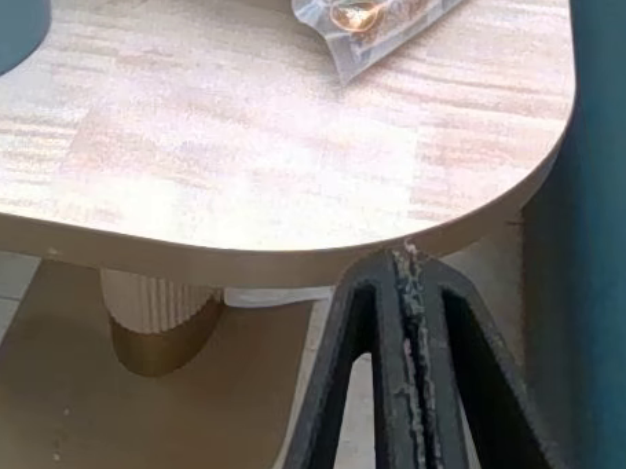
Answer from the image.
Now determine: the spot at 55,447 or the spot at 146,208, which is farther from the camera?
The spot at 55,447.
What's the distance from my viewpoint to the spot at 523,76 (centimetres)?
39.6 centimetres.
Measure the spot at 523,76 to the spot at 25,449, straight line. Answer in centimetres.
78.7 centimetres.
Report the depth difference of the spot at 25,449 with respect to the spot at 163,129. Answer in centimetres.
63.4 centimetres.
How far from the camera would you say the spot at 209,351 is (centimetres)?
109.2 centimetres.
